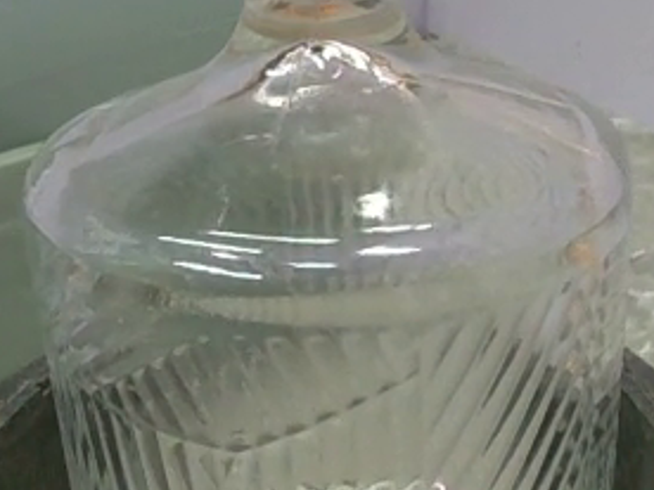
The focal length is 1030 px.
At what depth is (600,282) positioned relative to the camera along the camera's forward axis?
11.1cm

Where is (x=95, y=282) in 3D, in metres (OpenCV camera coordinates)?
(-0.023, 0.004, 0.106)

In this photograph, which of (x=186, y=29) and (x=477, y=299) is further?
(x=186, y=29)

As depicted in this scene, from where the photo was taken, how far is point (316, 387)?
10.4 cm

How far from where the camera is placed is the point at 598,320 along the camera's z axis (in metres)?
0.114

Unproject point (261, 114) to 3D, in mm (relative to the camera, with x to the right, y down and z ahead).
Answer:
(-7, -13, 107)

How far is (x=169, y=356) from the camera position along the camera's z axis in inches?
4.14

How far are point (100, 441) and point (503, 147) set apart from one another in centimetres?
5.4

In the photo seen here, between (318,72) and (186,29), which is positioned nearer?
(318,72)

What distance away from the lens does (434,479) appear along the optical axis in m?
0.110

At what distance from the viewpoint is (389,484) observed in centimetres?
10.9

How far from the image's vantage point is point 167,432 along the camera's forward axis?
0.359 ft

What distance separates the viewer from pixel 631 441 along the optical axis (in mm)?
118

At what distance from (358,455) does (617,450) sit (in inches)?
1.45

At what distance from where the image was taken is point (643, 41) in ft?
2.231

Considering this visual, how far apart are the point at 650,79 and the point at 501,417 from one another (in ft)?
2.048

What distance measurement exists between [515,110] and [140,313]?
4.5cm

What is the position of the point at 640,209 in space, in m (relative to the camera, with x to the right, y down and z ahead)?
(0.191, -0.022, 0.615)

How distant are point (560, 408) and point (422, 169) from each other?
0.105 feet

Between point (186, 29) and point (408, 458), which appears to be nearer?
point (408, 458)

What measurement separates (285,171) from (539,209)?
0.026 meters
